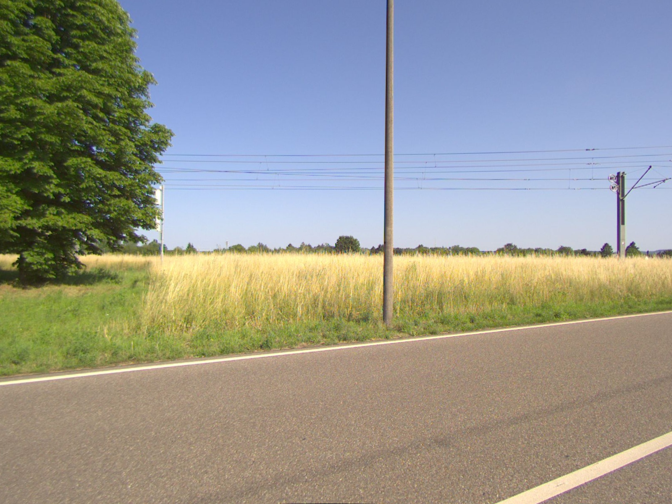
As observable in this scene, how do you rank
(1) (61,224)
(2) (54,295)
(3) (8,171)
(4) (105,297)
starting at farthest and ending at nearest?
1. (1) (61,224)
2. (3) (8,171)
3. (2) (54,295)
4. (4) (105,297)

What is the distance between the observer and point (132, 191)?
13.7 m

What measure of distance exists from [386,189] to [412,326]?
2697mm

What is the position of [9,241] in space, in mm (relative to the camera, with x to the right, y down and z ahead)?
(-9213, -290, 11549)

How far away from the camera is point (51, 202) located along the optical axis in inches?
459

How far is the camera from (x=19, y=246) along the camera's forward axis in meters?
12.1

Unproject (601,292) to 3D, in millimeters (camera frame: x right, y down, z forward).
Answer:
(8436, 1258, 13248)

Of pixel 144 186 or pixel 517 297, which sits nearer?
pixel 517 297

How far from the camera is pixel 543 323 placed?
8.64 m

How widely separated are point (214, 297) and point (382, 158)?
4.43 meters

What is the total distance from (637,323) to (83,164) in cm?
1345

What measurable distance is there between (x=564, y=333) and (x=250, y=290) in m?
6.52

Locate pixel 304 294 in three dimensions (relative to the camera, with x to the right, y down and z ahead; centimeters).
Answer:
(-78, 102, 1027)

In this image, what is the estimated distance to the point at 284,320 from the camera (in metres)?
7.86

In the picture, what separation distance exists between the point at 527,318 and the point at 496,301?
195 centimetres

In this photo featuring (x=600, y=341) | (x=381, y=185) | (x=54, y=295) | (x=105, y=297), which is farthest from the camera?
(x=54, y=295)

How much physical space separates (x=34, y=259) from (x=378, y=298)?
31.9 ft

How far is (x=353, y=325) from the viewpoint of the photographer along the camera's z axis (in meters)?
8.00

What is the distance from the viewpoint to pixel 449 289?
1068 cm

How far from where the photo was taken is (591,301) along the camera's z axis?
11244mm

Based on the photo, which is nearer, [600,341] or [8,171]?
[600,341]

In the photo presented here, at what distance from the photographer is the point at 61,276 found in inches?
542

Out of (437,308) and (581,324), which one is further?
(437,308)
